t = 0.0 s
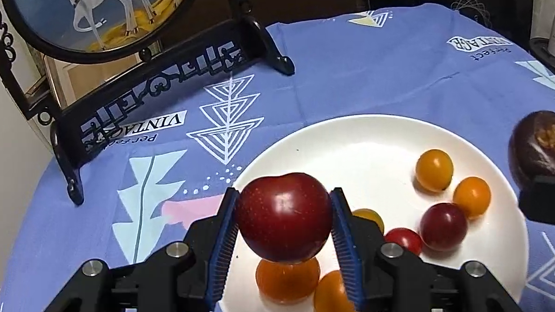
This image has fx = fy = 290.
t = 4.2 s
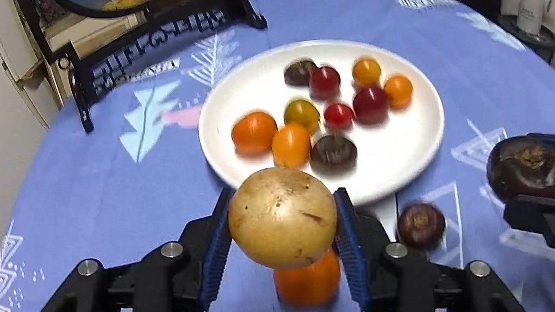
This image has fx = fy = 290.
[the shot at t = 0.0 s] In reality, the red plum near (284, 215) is 0.035 m wide.
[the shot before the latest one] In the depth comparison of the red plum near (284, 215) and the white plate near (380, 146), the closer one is the red plum.
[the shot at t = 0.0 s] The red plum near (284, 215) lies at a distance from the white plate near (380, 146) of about 0.208 m.
